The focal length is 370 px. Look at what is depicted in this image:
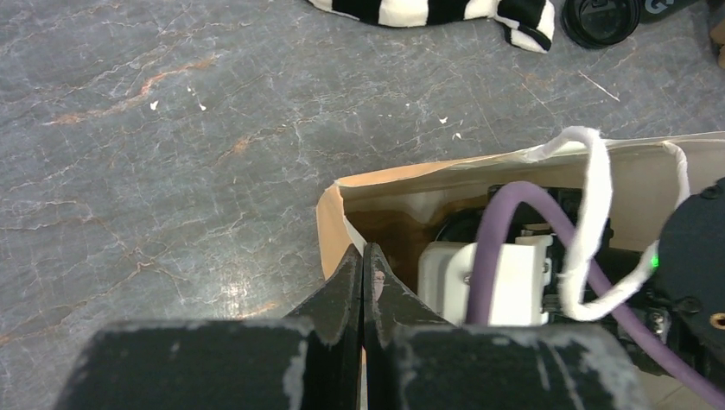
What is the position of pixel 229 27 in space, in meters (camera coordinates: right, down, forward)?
(-0.148, -0.197, 0.414)

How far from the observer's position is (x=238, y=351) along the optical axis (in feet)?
0.106

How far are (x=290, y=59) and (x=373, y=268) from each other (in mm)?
367

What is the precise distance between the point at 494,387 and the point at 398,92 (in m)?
0.433

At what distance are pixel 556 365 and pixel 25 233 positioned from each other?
1.501ft

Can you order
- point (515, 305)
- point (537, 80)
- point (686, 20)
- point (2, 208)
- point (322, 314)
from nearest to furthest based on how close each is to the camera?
1. point (322, 314)
2. point (515, 305)
3. point (2, 208)
4. point (537, 80)
5. point (686, 20)

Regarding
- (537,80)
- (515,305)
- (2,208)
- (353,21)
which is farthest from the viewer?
(537,80)

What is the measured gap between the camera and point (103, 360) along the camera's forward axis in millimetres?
32

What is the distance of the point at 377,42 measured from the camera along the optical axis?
17.40 inches

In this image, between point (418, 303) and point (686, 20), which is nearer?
point (418, 303)

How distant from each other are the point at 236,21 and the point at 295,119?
0.429 feet

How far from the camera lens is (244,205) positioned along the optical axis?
0.386 m

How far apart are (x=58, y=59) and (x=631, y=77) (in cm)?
68.5

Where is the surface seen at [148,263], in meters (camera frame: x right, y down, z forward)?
(-0.207, 0.057, 0.362)

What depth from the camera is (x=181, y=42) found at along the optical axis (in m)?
0.402

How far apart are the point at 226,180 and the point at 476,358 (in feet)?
1.271

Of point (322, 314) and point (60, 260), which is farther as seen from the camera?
point (60, 260)

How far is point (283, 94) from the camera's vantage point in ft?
1.351

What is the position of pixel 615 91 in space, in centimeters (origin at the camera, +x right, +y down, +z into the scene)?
(34.0, -15.2, 49.2)

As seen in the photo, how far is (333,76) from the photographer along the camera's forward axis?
42.5 centimetres

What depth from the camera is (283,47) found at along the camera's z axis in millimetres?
421

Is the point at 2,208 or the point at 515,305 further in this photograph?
the point at 2,208

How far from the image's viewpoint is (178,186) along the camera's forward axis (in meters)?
0.378
